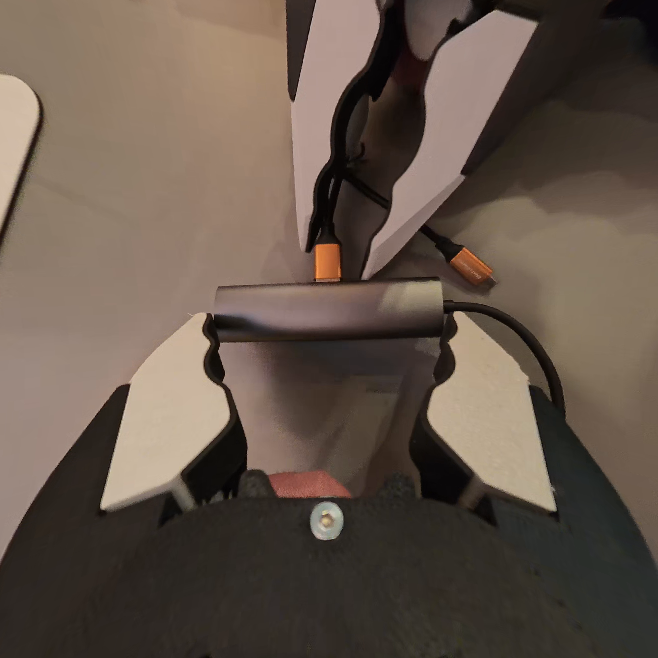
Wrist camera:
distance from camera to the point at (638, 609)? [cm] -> Approximately 4.2 cm.
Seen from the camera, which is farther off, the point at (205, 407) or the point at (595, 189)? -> The point at (595, 189) is the more distant one.
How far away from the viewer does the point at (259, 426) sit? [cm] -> It's roughly 15.6 cm from the lens.
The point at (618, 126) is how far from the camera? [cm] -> 16.0 cm.
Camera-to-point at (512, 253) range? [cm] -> 15.7 cm, roughly.
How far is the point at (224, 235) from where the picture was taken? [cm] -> 16.9 cm, roughly.
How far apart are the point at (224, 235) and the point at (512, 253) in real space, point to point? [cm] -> They're about 17.0 cm apart.
